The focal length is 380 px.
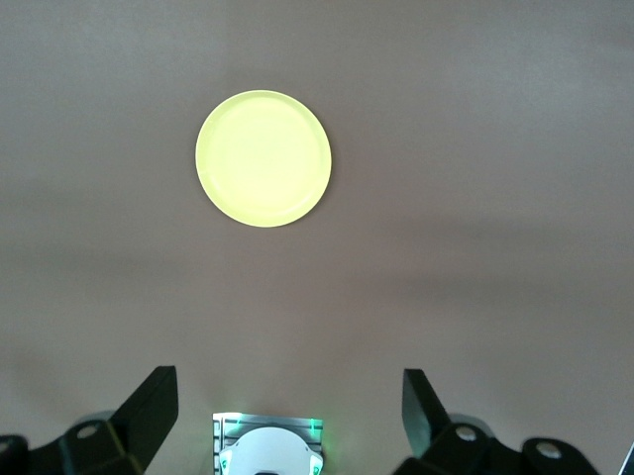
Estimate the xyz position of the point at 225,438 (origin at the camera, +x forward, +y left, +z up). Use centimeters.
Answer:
(69.3, 17.1, -36.4)

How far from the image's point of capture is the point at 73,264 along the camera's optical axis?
587 millimetres

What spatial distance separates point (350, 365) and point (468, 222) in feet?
0.989

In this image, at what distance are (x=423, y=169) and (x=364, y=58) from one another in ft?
0.557

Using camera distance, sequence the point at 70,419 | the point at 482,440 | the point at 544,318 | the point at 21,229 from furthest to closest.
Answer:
the point at 70,419 → the point at 544,318 → the point at 21,229 → the point at 482,440

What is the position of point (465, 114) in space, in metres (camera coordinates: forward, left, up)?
(0.520, -0.198, 0.170)

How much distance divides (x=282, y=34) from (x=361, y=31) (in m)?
0.101

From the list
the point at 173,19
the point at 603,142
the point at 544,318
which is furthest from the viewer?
the point at 544,318

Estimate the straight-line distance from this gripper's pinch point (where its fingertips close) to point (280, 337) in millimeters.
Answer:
477

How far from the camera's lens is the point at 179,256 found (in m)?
0.583

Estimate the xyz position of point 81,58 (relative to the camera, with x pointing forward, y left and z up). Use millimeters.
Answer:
(498, 312, 237)

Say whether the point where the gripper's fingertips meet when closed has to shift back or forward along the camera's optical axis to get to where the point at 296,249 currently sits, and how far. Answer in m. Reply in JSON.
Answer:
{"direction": "forward", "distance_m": 0.416}

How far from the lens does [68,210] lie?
1.839 ft

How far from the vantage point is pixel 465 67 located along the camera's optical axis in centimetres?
50.2

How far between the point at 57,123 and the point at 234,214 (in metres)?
0.270

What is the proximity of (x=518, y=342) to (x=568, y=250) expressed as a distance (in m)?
0.169

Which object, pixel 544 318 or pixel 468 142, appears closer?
pixel 468 142

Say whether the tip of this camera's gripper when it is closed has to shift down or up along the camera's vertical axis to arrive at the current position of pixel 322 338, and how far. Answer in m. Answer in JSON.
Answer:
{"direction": "down", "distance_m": 0.104}

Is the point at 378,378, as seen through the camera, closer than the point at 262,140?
No

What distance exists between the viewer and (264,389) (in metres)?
0.658

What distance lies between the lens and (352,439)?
69.2 centimetres

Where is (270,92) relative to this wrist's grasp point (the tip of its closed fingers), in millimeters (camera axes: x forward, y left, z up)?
(336, 53, 252)

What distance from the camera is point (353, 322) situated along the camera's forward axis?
618mm

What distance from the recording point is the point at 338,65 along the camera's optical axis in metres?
0.501

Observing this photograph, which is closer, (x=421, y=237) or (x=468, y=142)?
(x=468, y=142)

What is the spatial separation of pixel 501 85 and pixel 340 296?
0.375 m

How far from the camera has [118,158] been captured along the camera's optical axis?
53.8 centimetres
